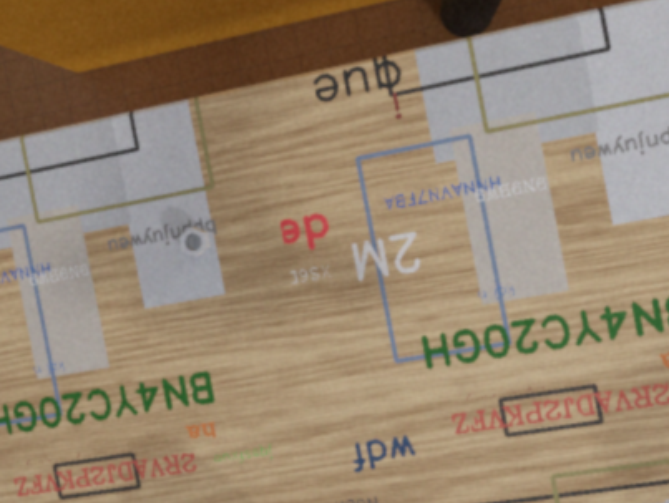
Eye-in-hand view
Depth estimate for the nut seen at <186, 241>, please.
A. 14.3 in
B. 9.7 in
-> A
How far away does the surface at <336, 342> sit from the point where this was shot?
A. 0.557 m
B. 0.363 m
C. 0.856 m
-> B
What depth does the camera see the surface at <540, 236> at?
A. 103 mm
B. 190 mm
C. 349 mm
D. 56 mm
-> C
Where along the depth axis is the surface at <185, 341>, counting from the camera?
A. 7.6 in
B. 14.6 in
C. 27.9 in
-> B
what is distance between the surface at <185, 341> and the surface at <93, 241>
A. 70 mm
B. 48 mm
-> A
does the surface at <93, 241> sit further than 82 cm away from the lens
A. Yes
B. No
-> B
